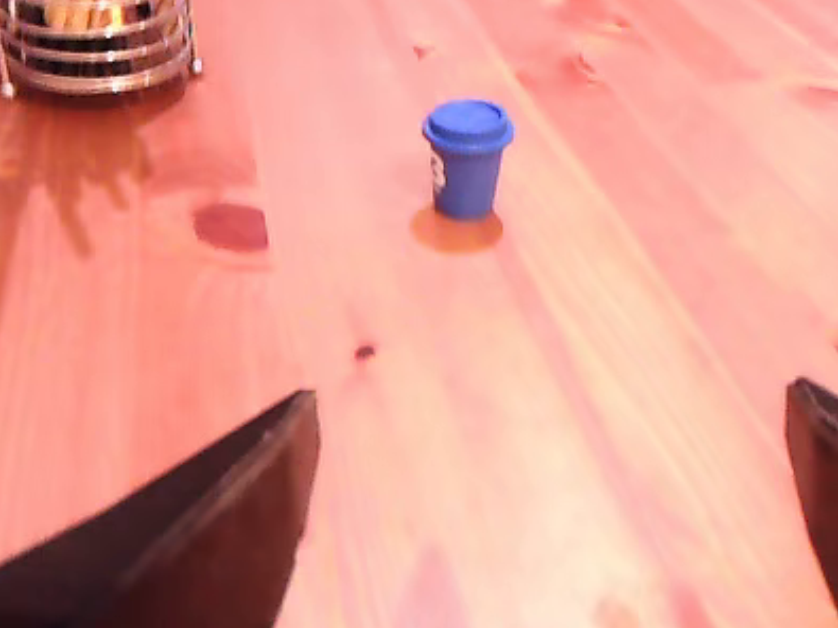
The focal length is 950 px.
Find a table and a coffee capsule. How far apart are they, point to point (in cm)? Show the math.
Table: pixel (716, 111), depth ≈ 49.5 cm
Coffee capsule: pixel (465, 155), depth ≈ 36.9 cm
Offset in the image plane ≈ 12.7 cm
Depth offset = 49.5 - 36.9 = 12.6 cm
Total distance = √(offset in the image plane² + depth offset²) = √(12.7² + 12.6²) = 17.9 cm
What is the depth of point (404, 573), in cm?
25.0
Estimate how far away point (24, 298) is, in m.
0.331
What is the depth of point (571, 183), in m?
0.424
